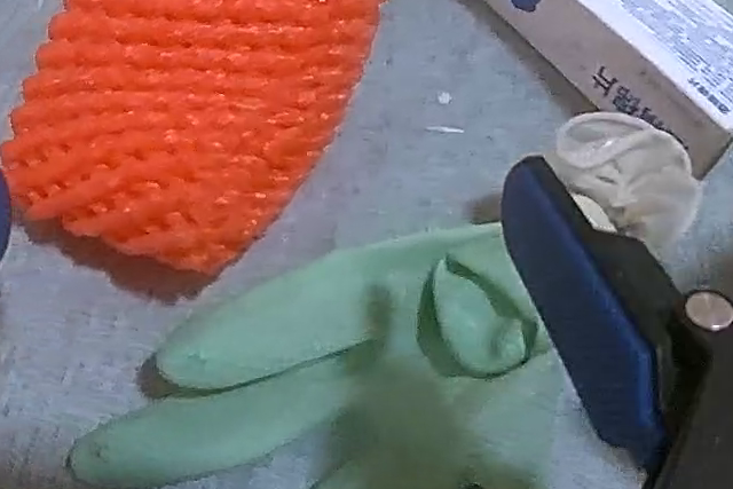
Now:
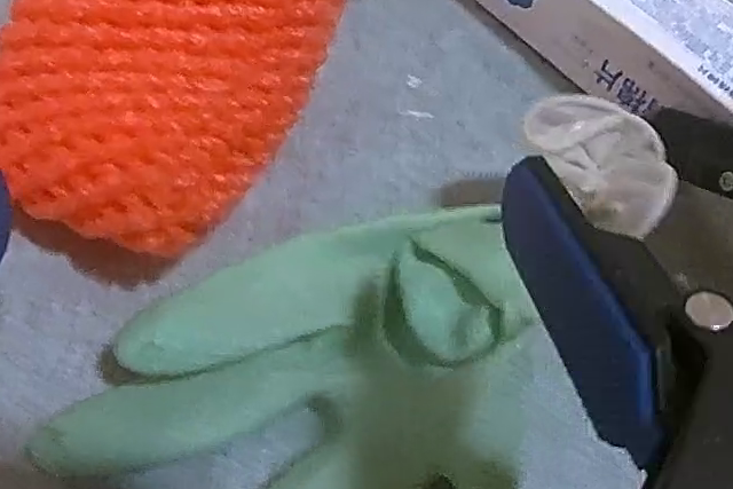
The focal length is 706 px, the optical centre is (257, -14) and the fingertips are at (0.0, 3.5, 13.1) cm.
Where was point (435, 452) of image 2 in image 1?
[469, 462]
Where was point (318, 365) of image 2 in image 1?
[354, 378]
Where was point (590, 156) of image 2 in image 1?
[620, 172]
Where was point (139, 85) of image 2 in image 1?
[178, 103]
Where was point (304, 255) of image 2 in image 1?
[339, 270]
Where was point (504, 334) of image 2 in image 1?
[537, 347]
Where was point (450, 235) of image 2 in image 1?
[483, 249]
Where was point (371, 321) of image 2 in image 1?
[406, 334]
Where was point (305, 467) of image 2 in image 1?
[340, 478]
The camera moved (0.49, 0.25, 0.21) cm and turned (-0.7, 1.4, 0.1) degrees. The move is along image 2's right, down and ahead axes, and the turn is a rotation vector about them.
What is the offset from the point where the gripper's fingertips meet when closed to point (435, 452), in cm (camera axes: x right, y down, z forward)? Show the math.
Match in image 1: (469, 462)
Lens distortion: too large to triangulate
Depth ≈ 11.7 cm
Right of the camera ≈ 3.6 cm
Down from the camera ≈ 9.5 cm
Offset = (right, down, depth) − fingertips = (3.6, 9.5, 11.7) − (0.0, 3.5, 13.1) = (3.6, 6.0, -1.4) cm
If I closed now, would that point be between the fingertips? no
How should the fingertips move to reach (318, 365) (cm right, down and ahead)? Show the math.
Match in image 1: (354, 378)
Lens distortion: too large to triangulate
Depth ≈ 13.4 cm
Right of the camera ≈ 1.3 cm
Down from the camera ≈ 8.0 cm
Offset = (right, down, depth) − fingertips = (1.3, 8.0, 13.4) − (0.0, 3.5, 13.1) = (1.3, 4.5, 0.3) cm
If I closed now, would that point be between the fingertips? no
